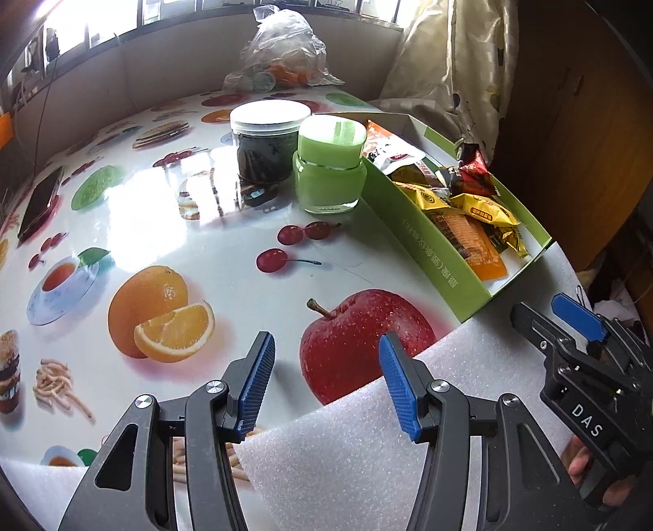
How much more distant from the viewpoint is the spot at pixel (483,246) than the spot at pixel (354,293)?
Around 3.0 centimetres

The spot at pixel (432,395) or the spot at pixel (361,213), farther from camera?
The spot at pixel (361,213)

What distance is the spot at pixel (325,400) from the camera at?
Around 11.8 centimetres

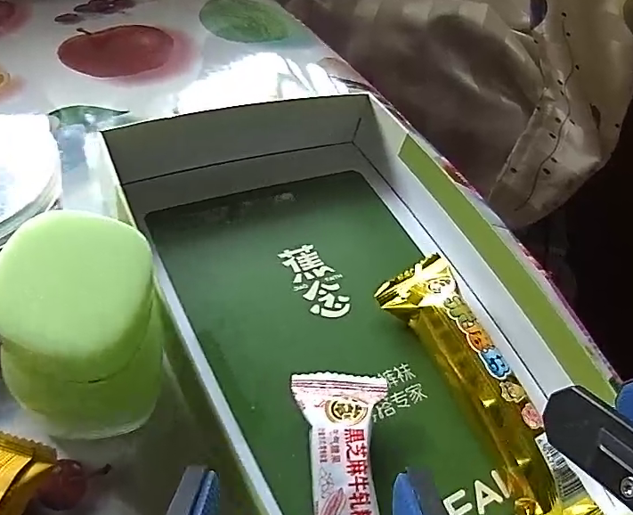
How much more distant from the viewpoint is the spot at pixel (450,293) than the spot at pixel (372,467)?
Around 3.5 centimetres

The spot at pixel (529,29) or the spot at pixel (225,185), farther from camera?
The spot at pixel (529,29)

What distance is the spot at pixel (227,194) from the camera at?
Around 26.5 centimetres

